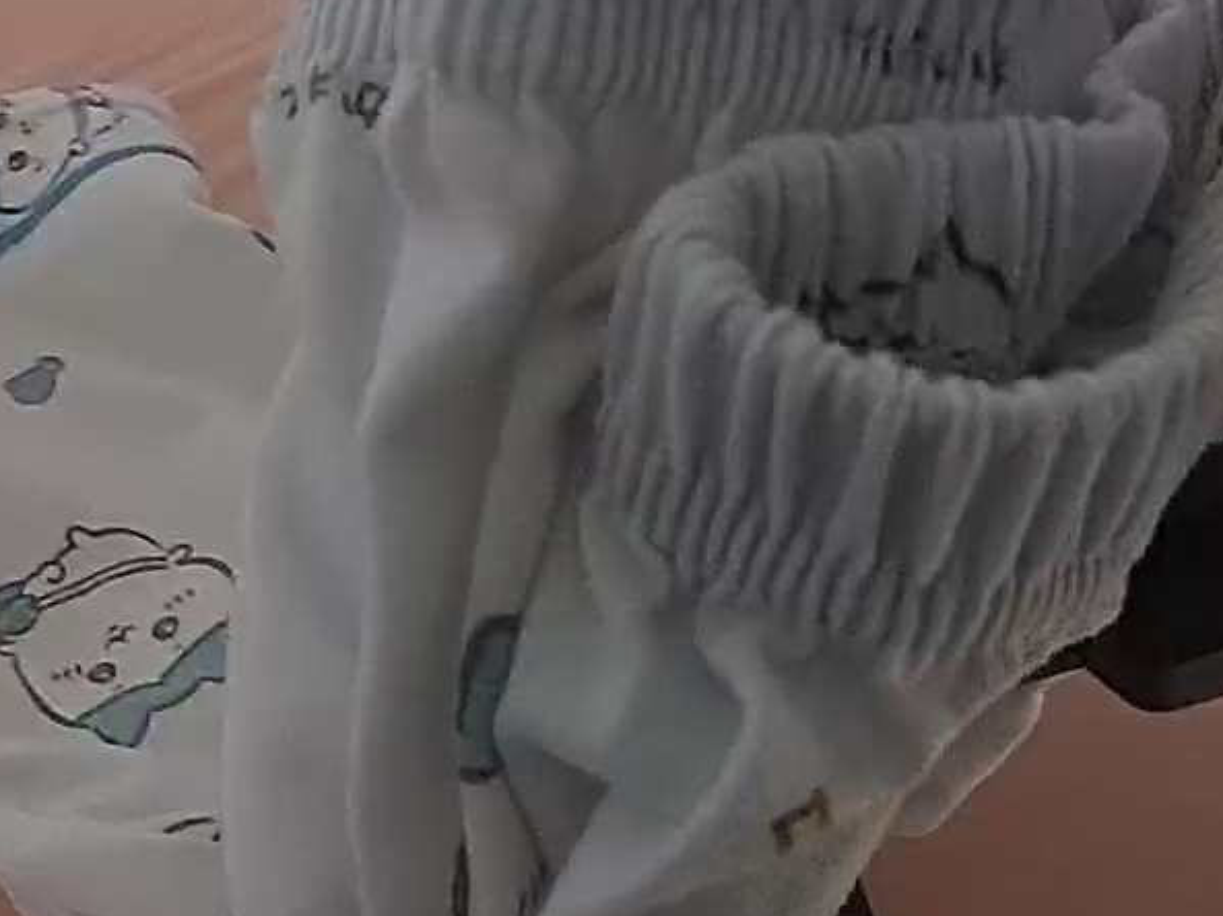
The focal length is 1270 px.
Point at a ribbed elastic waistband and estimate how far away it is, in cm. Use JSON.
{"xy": [819, 419], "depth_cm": 6.0}
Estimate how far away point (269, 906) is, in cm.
8.3
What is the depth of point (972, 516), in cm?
6.2
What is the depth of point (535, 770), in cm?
7.3
